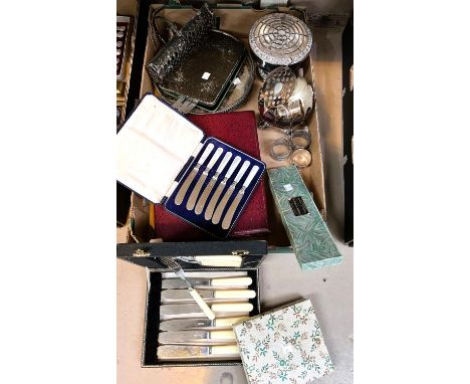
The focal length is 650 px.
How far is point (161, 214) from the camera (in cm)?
133.5
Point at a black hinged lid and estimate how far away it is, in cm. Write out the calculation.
Location: (192, 250)
Opposite edges: (118, 253), (266, 251)
Apparent size = √((266 − 118)² + (253 − 251)²) = 148 px
Real size ≈ 27.1 cm
Depth = focal length × real size ÷ apparent size = 650 × 27.1 ÷ 148 = 119.0 cm
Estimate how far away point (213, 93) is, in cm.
143.4
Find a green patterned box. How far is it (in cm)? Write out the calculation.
Location: (302, 220)
Opposite edges: (277, 168), (324, 265)
Apparent size = √((324 − 277)² + (265 − 168)²) = 108 px
Real size ≈ 21.6 cm
Depth = focal length × real size ÷ apparent size = 650 × 21.6 ÷ 108 = 130.0 cm
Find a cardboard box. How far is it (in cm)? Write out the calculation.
Location: (265, 137)
Opposite edges: (191, 8), (289, 251)
Apparent size = √((289 − 191)² + (251 − 8)²) = 262 px
Real size ≈ 59.5 cm
Depth = focal length × real size ÷ apparent size = 650 × 59.5 ÷ 262 = 147.6 cm
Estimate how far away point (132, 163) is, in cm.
133.6
